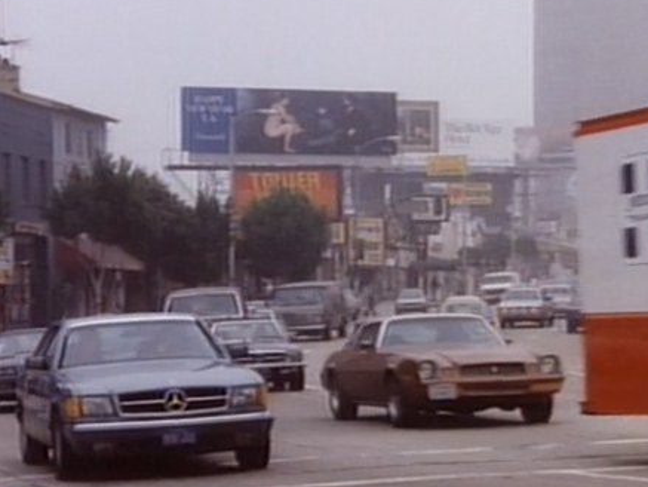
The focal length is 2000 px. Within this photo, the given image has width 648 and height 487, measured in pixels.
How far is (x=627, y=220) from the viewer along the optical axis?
20013 mm

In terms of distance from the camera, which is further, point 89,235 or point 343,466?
point 89,235

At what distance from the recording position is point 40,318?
7156 centimetres

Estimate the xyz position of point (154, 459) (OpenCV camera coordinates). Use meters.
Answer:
(-1.77, 2.26, 20.99)

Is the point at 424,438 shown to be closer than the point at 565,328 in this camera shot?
Yes

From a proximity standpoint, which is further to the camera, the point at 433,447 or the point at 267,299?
the point at 267,299

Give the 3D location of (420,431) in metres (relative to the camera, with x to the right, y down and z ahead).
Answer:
(1.20, 2.33, 24.89)

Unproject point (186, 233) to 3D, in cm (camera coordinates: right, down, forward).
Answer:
(-505, -35, 7348)

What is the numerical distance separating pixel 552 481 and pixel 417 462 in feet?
8.27

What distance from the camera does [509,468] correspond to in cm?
1926

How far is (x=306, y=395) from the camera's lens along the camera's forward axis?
35.7 meters

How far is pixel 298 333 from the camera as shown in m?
65.8

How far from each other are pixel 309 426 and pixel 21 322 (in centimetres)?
4328

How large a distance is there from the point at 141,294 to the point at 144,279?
93 centimetres

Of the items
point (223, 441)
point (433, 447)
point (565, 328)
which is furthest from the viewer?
point (565, 328)

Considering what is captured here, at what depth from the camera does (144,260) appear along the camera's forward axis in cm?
7261

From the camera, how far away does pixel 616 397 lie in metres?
20.1

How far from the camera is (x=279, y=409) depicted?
31403 mm

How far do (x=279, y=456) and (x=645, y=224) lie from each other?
4.71 metres

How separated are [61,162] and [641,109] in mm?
59556

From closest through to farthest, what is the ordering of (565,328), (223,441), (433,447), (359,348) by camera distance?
(223,441) < (433,447) < (359,348) < (565,328)

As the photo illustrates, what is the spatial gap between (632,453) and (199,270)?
54.6 meters

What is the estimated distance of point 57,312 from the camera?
68.8 metres
